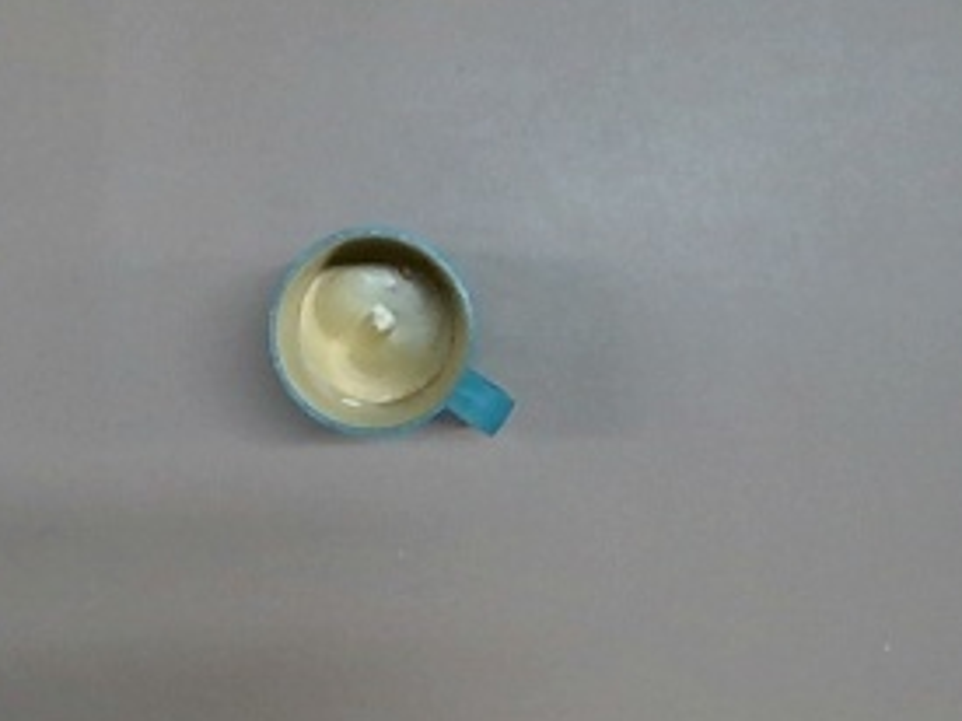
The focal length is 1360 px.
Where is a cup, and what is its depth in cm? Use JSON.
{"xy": [372, 327], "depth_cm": 63.3}
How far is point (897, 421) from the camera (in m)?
0.635
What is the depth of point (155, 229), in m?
0.632
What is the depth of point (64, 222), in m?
0.633
